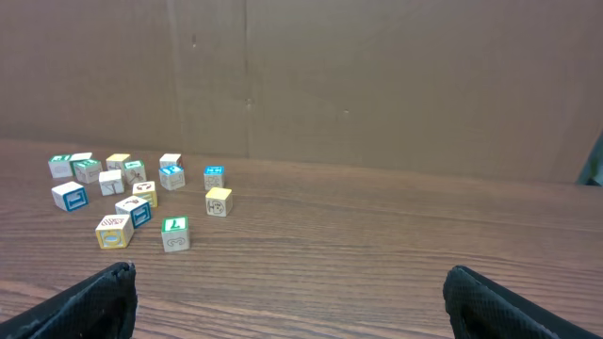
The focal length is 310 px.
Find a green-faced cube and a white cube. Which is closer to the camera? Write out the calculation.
Green-faced cube: pixel (174, 229), depth: about 36.8 cm
White cube: pixel (109, 178), depth: about 47.8 cm
Compare the depths: 36.8 < 47.8
Closer to the camera: green-faced cube
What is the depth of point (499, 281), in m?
0.354
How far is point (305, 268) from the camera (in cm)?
35.9
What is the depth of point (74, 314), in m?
0.069
